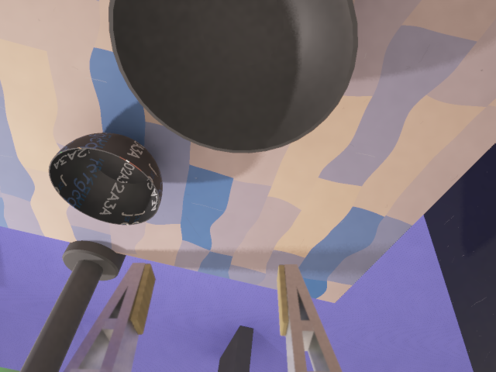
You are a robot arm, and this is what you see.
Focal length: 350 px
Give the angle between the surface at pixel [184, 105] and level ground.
approx. 64°
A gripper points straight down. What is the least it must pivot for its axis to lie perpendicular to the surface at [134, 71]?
approx. 77°
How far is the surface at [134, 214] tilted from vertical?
approx. 10°
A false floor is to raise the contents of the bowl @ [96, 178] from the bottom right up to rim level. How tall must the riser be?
approx. 4.8 centimeters
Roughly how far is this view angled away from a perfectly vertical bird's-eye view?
approx. 46°
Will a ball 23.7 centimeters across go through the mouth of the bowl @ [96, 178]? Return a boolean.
false
